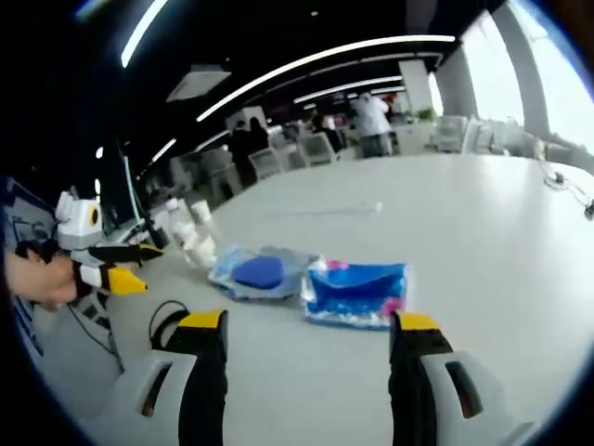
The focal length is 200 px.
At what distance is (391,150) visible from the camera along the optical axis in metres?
2.62

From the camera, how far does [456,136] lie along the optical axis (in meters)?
2.07

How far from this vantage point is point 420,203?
0.41 metres

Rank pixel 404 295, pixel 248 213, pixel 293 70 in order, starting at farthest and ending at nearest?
1. pixel 293 70
2. pixel 248 213
3. pixel 404 295

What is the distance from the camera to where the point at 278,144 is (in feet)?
11.35

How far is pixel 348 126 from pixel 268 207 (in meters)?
2.98

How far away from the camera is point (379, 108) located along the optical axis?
7.232 feet

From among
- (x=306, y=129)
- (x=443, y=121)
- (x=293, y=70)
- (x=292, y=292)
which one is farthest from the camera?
(x=293, y=70)

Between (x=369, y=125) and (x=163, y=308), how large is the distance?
2.81 m

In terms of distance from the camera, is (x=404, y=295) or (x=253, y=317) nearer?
(x=404, y=295)

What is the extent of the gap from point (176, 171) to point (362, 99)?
4339 millimetres

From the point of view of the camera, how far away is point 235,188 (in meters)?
4.14

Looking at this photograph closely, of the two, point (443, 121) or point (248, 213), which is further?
point (443, 121)

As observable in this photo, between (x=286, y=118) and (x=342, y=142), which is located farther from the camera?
(x=286, y=118)

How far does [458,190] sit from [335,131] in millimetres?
2298

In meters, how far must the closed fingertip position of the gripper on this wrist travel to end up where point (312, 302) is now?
0.12

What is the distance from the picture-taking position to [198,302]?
314mm

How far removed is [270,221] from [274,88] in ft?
15.40

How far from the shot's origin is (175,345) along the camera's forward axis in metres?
0.06

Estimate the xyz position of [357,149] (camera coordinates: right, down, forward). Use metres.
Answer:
(0.799, -1.197, 2.804)

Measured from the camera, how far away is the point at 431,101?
11.188 feet

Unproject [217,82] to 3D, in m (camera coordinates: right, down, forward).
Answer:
(-1.550, -2.530, 2.495)

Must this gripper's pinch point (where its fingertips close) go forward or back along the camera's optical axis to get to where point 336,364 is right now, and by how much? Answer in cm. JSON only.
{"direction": "forward", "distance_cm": 4.2}

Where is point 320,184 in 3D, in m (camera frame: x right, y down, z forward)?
(0.057, -0.166, 0.760)

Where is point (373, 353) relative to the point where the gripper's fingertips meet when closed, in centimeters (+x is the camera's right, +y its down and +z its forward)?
(6.0, 7.9, 4.1)

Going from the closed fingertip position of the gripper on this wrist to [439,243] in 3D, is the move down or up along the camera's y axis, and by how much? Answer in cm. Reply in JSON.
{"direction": "up", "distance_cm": 2.6}

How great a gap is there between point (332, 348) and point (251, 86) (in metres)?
4.63
